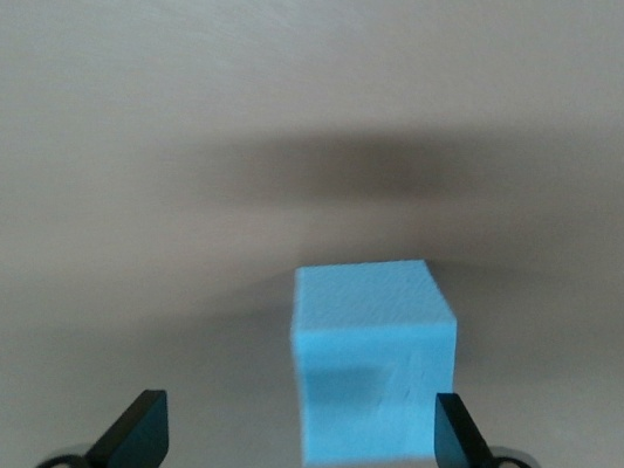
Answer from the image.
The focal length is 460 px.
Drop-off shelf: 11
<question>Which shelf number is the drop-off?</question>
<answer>Shelf 11</answer>
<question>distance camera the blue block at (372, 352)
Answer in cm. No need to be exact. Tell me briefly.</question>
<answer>The blue block at (372, 352) appears at a camera distance of 15 cm.</answer>
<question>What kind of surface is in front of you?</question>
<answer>It is a plain, smooth greyish-beige surface with soft shadows across it.</answer>
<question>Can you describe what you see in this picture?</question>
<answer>A light blue block sits on a plain greyish surface, with the two dark fingers of your gripper showing at the bottom edge.</answer>
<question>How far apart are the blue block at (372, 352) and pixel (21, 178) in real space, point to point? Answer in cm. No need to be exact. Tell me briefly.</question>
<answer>The straight-line distance between the blue block at (372, 352) and pixel (21, 178) is 16 cm.</answer>
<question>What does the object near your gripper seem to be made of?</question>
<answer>Foam, by the look of it</answer>
